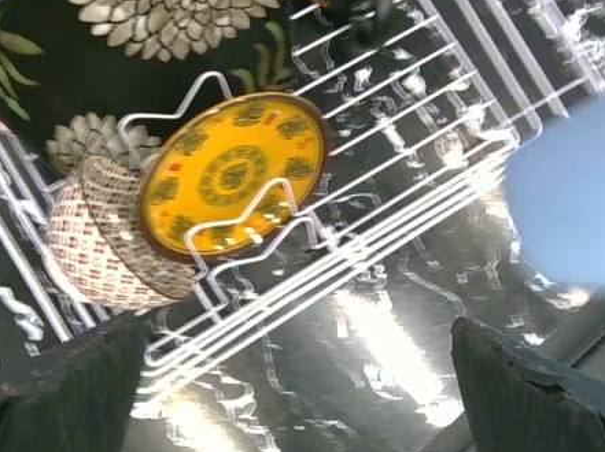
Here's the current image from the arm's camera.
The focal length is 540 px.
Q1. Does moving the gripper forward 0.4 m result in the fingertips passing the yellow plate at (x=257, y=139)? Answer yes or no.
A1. Yes.

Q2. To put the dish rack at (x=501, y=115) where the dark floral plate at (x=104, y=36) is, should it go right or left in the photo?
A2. Left.

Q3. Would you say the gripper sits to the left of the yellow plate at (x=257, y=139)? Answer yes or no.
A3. No.

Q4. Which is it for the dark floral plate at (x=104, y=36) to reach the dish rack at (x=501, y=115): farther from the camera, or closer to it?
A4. Farther.

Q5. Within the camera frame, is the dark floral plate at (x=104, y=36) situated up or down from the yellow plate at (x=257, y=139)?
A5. Up.

